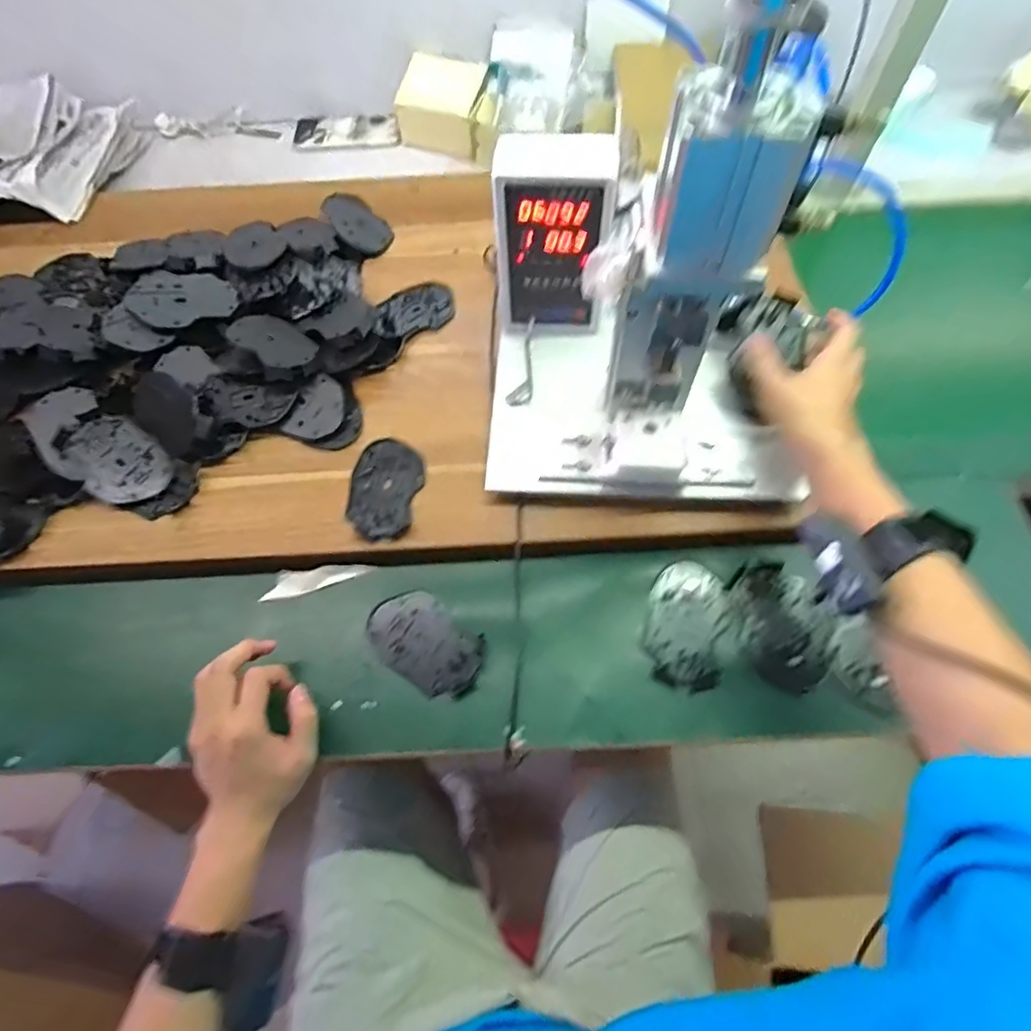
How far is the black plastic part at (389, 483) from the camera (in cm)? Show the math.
Edge pixels: (400, 441), (367, 542)
Actual size ≈ 10.8 cm
Size in pixels = √((400 - 367)² + (542 - 441)²) = 106 px
Focal length ≈ 580 px
Distance from the camera = focal length · actual size / size in pixels = 580 · 10.8 / 106 = 59.1 cm
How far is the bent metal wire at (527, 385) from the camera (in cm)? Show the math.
Edge pixels: (534, 318), (509, 405)
Actual size ≈ 9.6 cm
Size in pixels = √((534 - 509)² + (405 - 318)²) = 91 px
Distance from the camera = focal length · actual size / size in pixels = 580 · 9.6 / 91 = 61.2 cm
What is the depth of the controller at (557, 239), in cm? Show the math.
Edge pixels: (554, 133), (554, 328)
Actual size ≈ 19.3 cm
Size in pixels = 328 - 133 = 195 px
Distance from the camera = focal length · actual size / size in pixels = 580 · 19.3 / 195 = 57.4 cm
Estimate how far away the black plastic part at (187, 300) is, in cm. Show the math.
Edge pixels: (122, 299), (238, 305)
Actual size ≈ 13.3 cm
Size in pixels = √((238 - 122)² + (305 - 299)²) = 116 px
Distance from the camera = focal length · actual size / size in pixels = 580 · 13.3 / 116 = 66.5 cm
